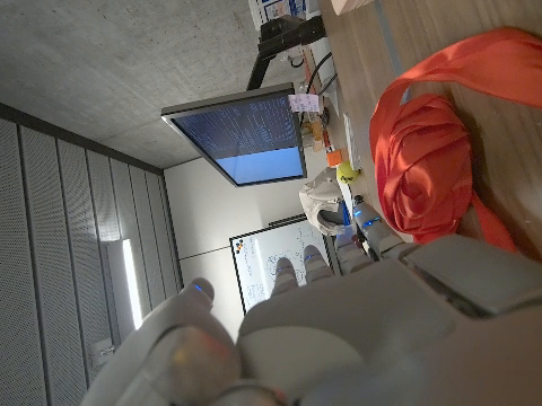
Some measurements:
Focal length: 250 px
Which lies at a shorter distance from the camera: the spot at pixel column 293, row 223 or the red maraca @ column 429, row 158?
It's the red maraca @ column 429, row 158.
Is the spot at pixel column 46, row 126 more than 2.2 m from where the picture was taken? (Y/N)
N
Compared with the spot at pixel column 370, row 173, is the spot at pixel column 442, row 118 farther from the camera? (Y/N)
N
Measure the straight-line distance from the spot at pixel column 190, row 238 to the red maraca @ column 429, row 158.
Just about 2.60 m.
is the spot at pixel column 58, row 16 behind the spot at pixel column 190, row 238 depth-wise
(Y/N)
N
